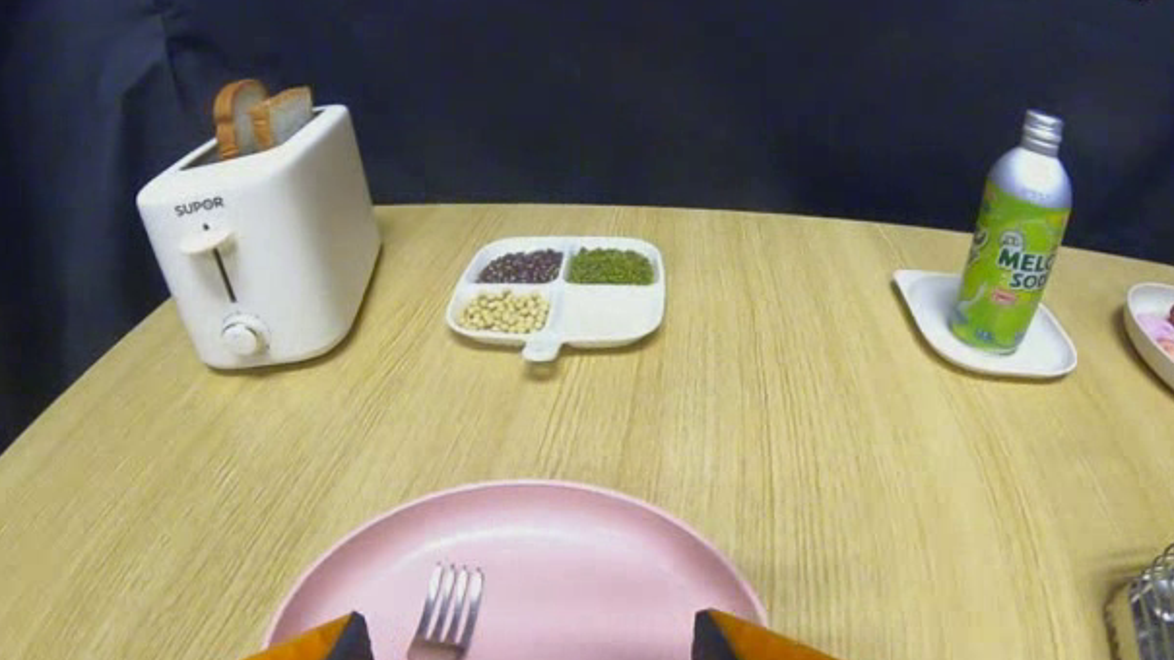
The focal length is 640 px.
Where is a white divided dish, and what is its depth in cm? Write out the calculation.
Location: (561, 297)
Endpoints: (451, 299), (664, 299)
Size in the image = 664 − 451 = 213 px
Physical size ≈ 16.1 cm
Distance from the camera = focal length × physical size / size in the image = 640 × 16.1 / 213 = 48.4 cm
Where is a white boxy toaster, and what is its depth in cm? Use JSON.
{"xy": [262, 241], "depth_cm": 38.0}
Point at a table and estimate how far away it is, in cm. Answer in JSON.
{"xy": [829, 424], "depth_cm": 35.2}
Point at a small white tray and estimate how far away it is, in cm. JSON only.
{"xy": [1043, 356], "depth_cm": 36.7}
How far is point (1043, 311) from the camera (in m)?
0.404
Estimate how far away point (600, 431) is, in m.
0.370
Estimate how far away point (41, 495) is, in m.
0.344
